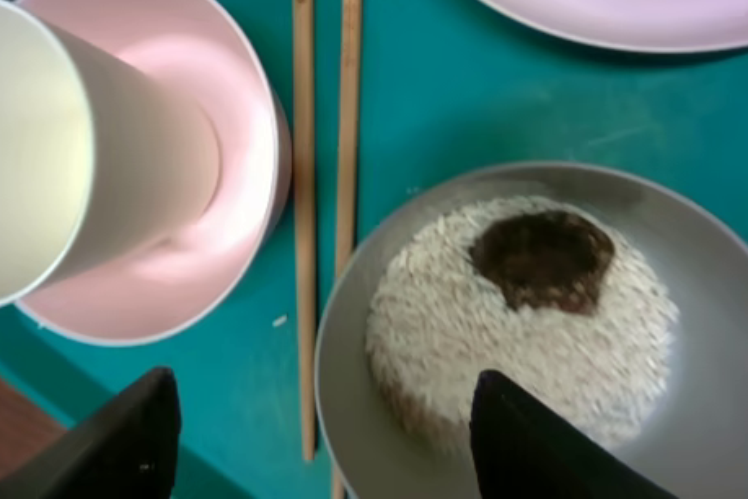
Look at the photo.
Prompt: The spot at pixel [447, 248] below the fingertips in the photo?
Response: No.

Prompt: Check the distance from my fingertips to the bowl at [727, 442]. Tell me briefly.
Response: Around 11.2cm, I'd say.

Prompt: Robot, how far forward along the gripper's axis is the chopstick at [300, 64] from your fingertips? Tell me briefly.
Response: 12.3cm ahead.

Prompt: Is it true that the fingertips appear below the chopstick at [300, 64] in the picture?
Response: Yes.

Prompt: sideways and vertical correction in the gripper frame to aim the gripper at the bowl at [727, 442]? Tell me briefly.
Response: The gripper should go 10.3cm right and 3.9cm down.

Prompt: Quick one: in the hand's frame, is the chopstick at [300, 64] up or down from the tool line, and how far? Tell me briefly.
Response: Move 3.7cm up.

